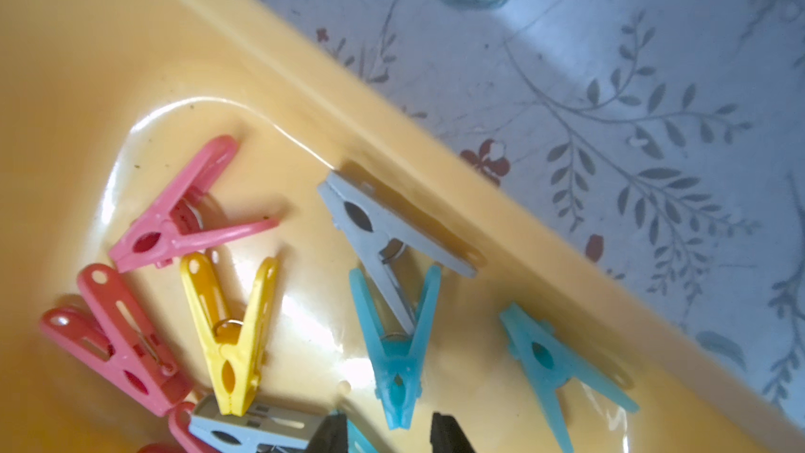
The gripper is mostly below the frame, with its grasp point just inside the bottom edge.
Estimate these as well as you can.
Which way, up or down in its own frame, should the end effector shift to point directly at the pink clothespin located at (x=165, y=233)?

up

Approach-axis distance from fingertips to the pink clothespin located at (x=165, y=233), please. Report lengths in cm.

3.1 cm

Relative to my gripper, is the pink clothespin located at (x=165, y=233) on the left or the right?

left

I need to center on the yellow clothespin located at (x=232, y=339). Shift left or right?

left

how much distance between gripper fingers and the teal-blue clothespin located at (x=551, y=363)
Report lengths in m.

0.059 m

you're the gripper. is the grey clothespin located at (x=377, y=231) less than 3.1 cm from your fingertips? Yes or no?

no

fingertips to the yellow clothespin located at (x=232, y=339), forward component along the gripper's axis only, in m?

0.025 m

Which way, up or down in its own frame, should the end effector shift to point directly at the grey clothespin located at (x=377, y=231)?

up

